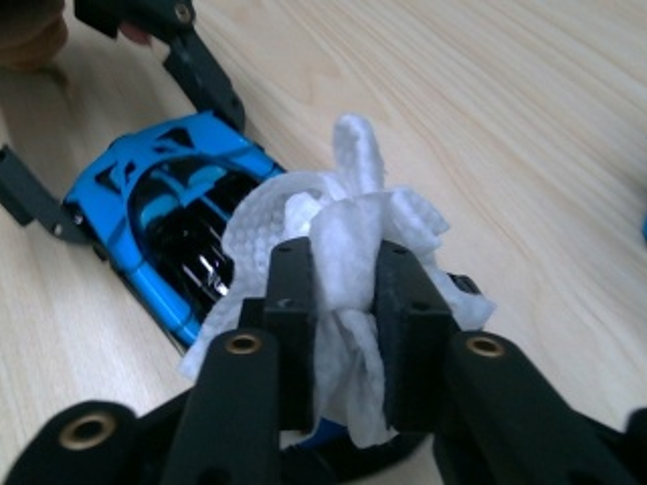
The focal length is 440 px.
Prompt: From where this photo was taken, how far away is the wipe at (352, 251) (inches)? Format: JSON
Response: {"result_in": 3.8}

Prompt: How far away from the viewer does the spot at pixel (417, 148) sit (inches)? Format: JSON
Response: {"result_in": 7.4}

Prompt: How far away does the spot at pixel (466, 174) sit from the point where this was shot (inches)? Format: JSON
Response: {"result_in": 7.1}

Prompt: Do you think the spot at pixel (243, 39) or the spot at pixel (31, 334) is closer to the camera? Format: JSON
Response: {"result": "spot at pixel (31, 334)"}

